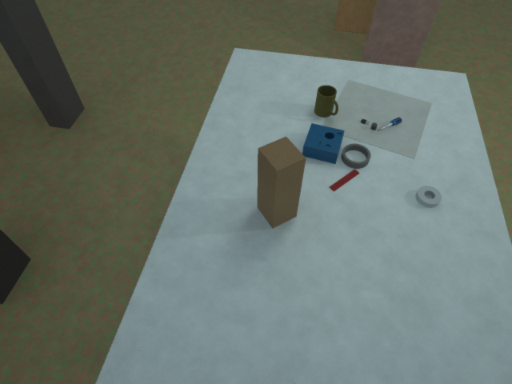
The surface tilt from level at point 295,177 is 90 deg.
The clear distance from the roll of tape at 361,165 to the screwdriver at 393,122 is 113 millimetres.
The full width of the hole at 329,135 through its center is 33 millimetres.
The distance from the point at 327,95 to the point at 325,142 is 243 millimetres.
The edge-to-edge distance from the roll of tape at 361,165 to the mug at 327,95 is 139 millimetres.
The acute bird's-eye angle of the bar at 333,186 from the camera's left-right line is 39 deg.
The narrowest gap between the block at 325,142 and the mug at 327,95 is 84 millimetres.
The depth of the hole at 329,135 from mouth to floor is 27 millimetres.
